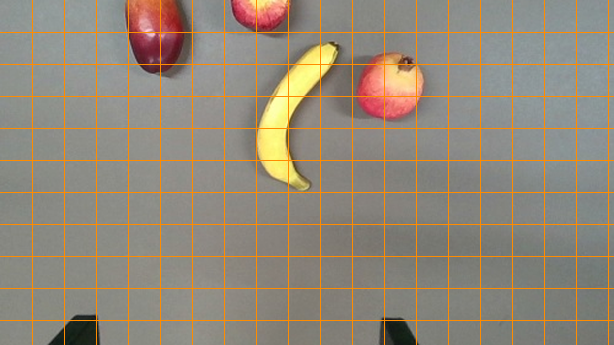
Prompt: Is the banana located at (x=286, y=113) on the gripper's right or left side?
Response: right

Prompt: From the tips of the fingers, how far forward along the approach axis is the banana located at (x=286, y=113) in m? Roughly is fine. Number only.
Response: 0.44

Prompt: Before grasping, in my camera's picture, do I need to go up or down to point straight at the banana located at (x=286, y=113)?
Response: up

